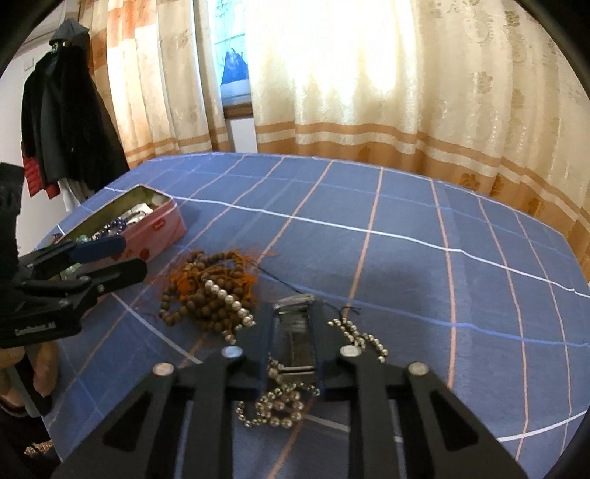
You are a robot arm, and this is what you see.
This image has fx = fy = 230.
How far is the blue checked tablecloth @ (406, 258) from where the picture was taken?
A. 195 mm
B. 129 mm
C. 448 mm
D. 296 mm
A

Judging by depth only, is point (391, 171) nearer to the viewer than the brown bead mala @ (207, 295)?
A. No
B. Yes
A

How do point (230, 185) and point (356, 156) compare, which is closer to the camera?
A. point (230, 185)
B. point (356, 156)
A

How much distance separates the camera from point (346, 169)?
A. 218 mm
B. 349 mm
C. 559 mm
B

closer one? point (202, 148) / point (378, 122)
A. point (378, 122)
B. point (202, 148)
A

distance camera point (185, 204)
A. 612 mm
B. 311 mm
C. 159 mm
B

